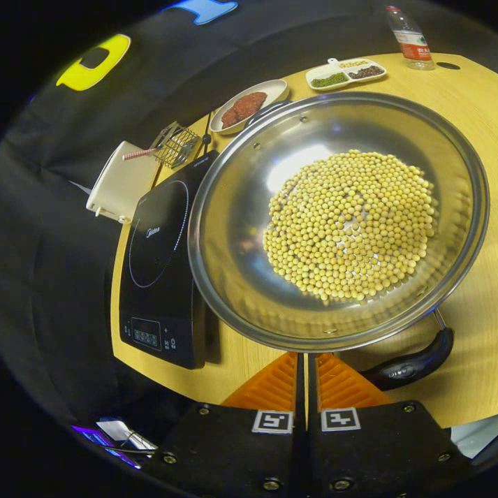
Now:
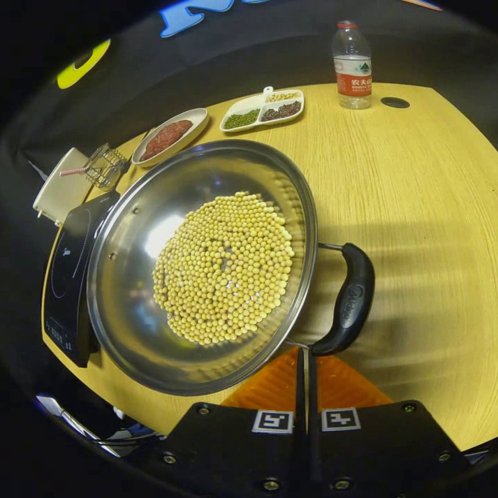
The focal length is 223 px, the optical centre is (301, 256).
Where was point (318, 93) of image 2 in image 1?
[384, 60]
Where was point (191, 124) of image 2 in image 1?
[266, 94]
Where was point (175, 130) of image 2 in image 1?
[253, 100]
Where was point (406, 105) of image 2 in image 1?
[457, 67]
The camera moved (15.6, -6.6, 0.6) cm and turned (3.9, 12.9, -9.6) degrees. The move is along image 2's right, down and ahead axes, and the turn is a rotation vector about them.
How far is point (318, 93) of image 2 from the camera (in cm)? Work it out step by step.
Same point in image 1: (384, 60)
Lens distortion: too large to triangulate
Estimated depth ~ 35.6 cm
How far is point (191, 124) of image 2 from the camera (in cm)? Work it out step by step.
Same point in image 1: (266, 94)
Lens distortion: too large to triangulate
Estimated depth ~ 38.2 cm
